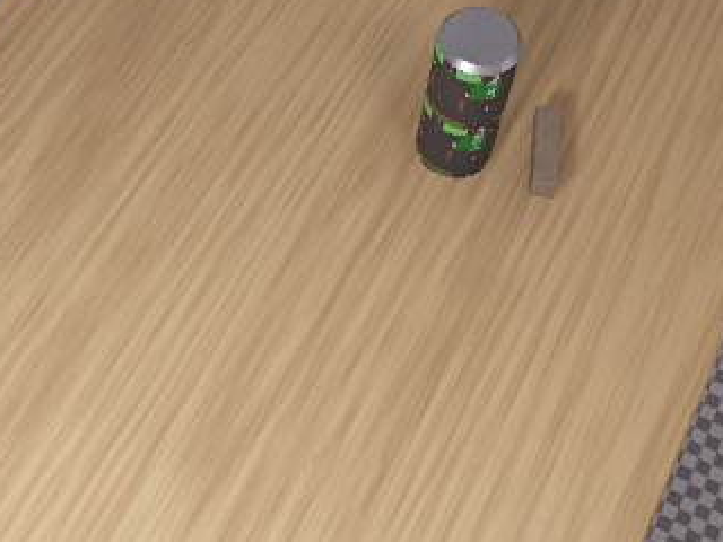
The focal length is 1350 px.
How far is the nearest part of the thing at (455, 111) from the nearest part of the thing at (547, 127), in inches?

1.1

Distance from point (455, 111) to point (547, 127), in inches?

4.1

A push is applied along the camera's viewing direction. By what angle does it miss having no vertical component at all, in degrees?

63

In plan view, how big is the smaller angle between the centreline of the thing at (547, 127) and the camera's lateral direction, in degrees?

83

